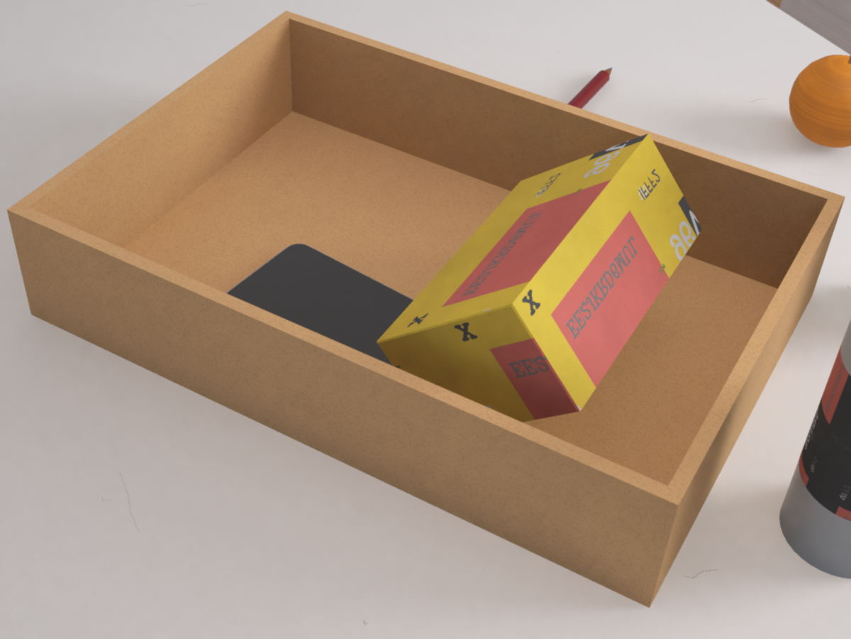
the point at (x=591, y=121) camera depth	0.745 meters
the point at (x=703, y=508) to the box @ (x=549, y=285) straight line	0.144 meters
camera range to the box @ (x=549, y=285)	0.581 meters
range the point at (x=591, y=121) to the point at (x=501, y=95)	0.060 meters
